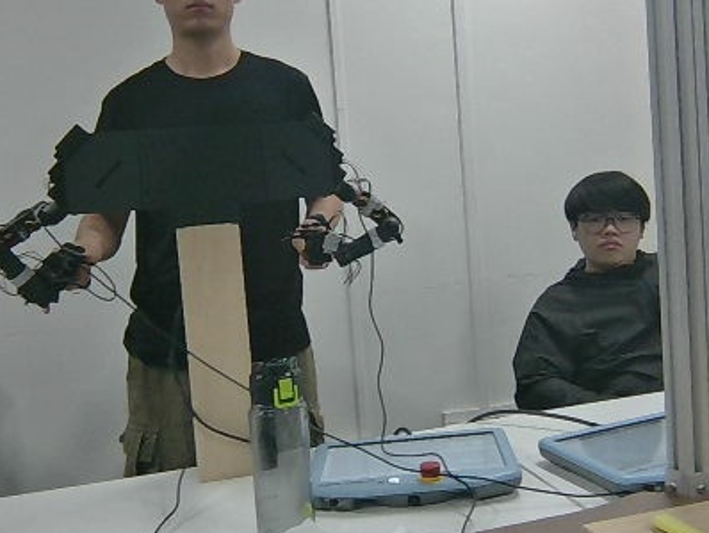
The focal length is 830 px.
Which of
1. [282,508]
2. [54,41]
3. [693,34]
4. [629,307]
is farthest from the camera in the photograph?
[54,41]

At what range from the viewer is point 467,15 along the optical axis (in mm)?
2746

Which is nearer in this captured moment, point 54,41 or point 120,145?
point 120,145

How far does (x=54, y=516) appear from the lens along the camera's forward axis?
1.207 meters

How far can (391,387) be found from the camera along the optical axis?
2770mm

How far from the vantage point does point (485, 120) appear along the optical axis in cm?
279.0

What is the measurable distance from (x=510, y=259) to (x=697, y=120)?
6.911 feet

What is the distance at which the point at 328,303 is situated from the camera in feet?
8.851

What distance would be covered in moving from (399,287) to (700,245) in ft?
6.580

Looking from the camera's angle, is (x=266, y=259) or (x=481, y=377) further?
(x=481, y=377)

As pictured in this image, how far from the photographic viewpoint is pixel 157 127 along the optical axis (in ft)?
5.458

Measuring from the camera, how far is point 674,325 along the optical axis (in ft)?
2.496

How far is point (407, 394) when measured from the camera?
2.785 meters

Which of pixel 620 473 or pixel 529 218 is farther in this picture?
pixel 529 218

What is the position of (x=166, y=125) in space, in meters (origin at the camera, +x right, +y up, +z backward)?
(-0.375, 0.281, -1.665)

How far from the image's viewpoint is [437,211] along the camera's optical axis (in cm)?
276.8

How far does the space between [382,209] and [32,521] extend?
27.85 inches

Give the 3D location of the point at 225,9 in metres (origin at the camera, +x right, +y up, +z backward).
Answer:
(-0.251, 0.499, -1.616)

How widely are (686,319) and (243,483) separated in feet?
2.484

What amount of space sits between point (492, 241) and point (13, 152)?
5.034ft

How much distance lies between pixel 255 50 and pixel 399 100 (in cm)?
48.9

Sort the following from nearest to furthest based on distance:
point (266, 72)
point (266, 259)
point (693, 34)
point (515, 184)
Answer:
point (693, 34)
point (266, 259)
point (266, 72)
point (515, 184)

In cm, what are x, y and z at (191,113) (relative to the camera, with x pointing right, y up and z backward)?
(-32.7, 30.8, -167.4)
